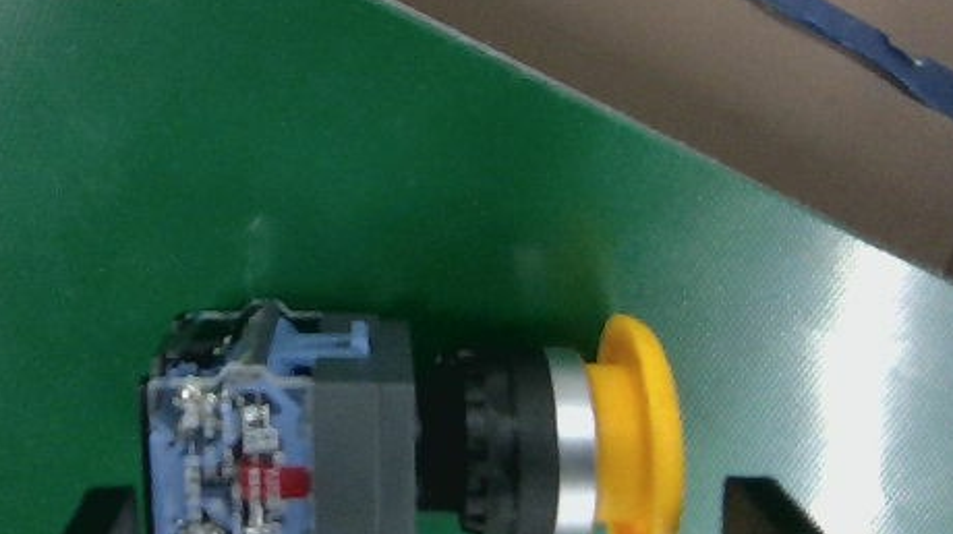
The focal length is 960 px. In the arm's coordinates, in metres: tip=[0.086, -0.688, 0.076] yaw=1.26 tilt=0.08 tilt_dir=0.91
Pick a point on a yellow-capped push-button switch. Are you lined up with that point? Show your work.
Yellow-capped push-button switch: at (388, 456)
Where the gripper would land: (423, 501)
Error right in the picture ≈ -0.009 m
Error up in the picture ≈ 0.020 m
Picture right, in the arm's axes = (cos(yaw), sin(yaw)) = (cos(1.26), sin(1.26)) = (0.306, 0.952)
Picture up, in the arm's axes = (-sin(yaw), cos(yaw)) = (-0.952, 0.306)
Move = error right * picture right + error up * picture up = -0.009 * (0.306, 0.952) + 0.020 * (-0.952, 0.306) = (-0.022, -0.002) m
Target = tip + move = (0.086, -0.688) + (-0.022, -0.002) = (0.064, -0.690) m
Distance to move = sqrt((-0.022)^2 + (-0.002)^2) = 0.022 m
Lined up (within 0.02 m)? 0.022 >= 0.02, so no
